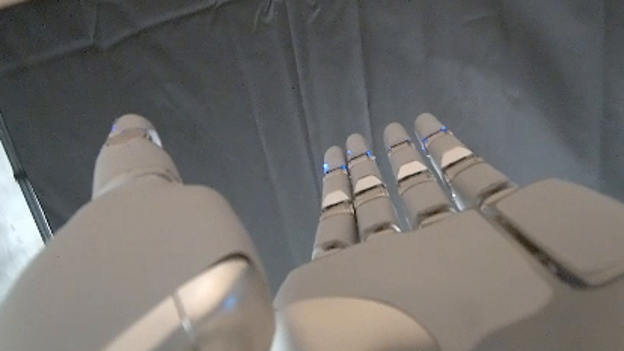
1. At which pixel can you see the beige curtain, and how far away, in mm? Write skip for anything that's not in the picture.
skip
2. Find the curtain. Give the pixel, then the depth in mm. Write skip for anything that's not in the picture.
(582, 18), 371 millimeters
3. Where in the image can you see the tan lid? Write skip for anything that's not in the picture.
skip
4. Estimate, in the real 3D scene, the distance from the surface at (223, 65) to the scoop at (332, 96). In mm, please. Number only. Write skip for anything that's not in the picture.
skip
